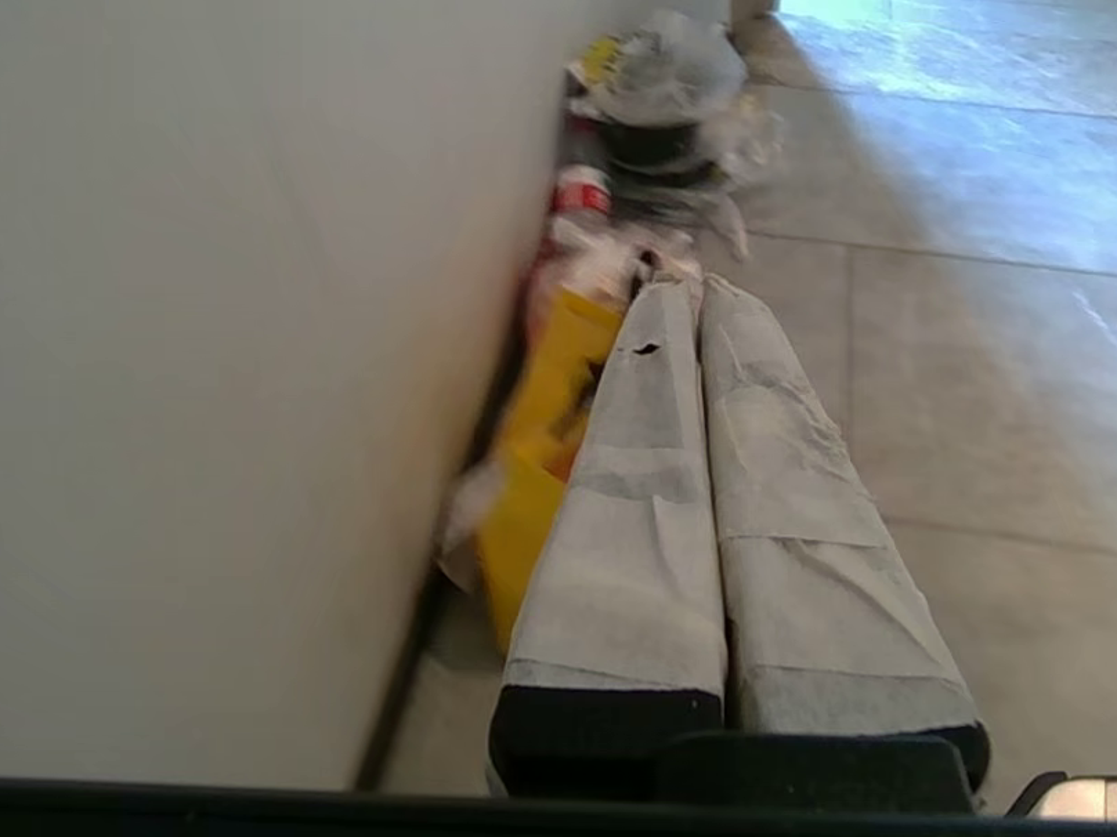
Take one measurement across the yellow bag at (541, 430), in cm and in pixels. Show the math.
Real span ≈ 25.6 cm
Edges: (487, 595), (585, 300)
Apparent span = sqrt((585 - 487)^2 + (595 - 300)^2) = 311 px
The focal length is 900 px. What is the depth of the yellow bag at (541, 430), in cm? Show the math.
Depth = focal length * real span / apparent span = 900 * 25.6 / 311 = 74.1 cm
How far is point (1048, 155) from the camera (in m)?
1.289
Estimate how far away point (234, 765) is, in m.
0.496
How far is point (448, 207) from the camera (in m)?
0.737
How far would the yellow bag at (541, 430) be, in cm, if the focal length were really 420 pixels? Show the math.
Depth = focal length * real span / apparent span = 420 * 25.6 / 311 = 34.6 cm
